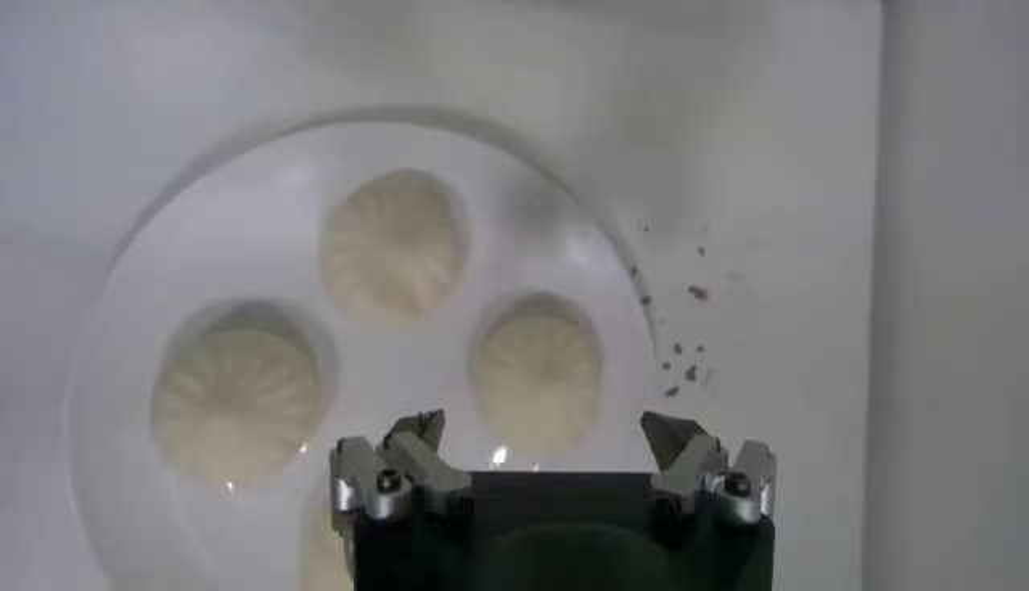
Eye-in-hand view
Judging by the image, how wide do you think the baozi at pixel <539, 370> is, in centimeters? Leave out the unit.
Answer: 8.7
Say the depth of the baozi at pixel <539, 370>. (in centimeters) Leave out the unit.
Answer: 33.5
